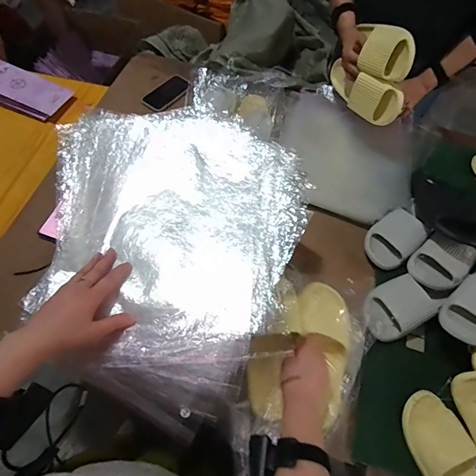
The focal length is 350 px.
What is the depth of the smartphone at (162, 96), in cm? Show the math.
Edge pixels: (148, 108), (187, 80)
True span parallel to the image plane ≈ 15.2 cm
Span in pixels = sqrt((187 - 148)^2 + (108 - 80)^2) = 48 px
Depth = focal length * true span / span in pixels = 350 * 15.2 / 48 = 110.8 cm
